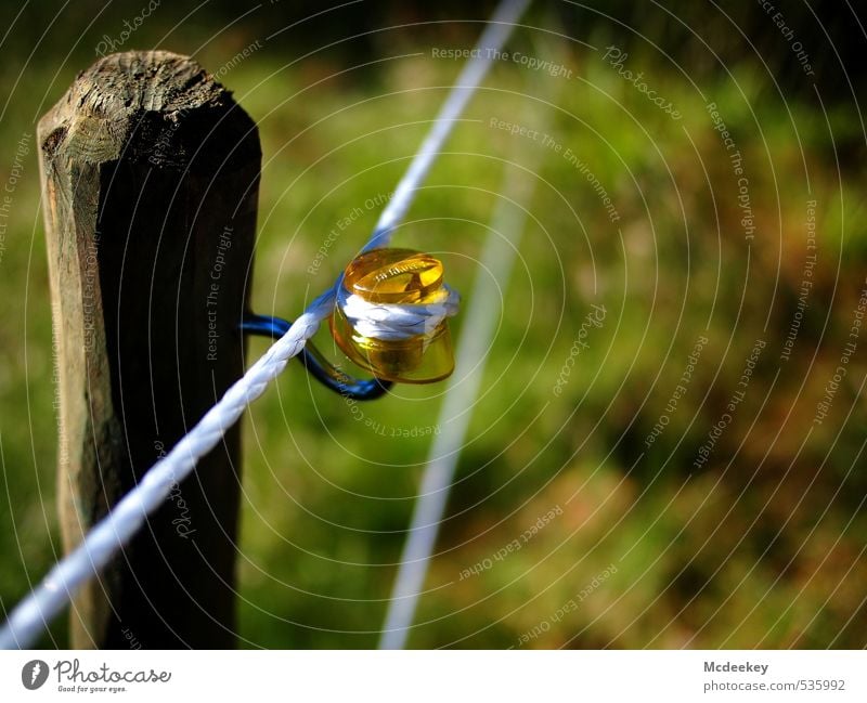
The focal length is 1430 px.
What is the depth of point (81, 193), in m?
0.418
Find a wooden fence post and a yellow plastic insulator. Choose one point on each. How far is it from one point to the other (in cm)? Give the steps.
Wooden fence post: at (151, 333), depth: about 44.1 cm
Yellow plastic insulator: at (392, 290), depth: about 44.3 cm
Gap across the image: about 7.5 cm
Depth gap = 44.3 - 44.1 = 0.2 cm
Total distance = sqrt(gap across the image^2 + depth gap^2) = sqrt(7.5^2 + 0.2^2) = 7.5 cm
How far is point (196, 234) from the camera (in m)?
0.433
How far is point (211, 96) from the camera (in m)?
0.426
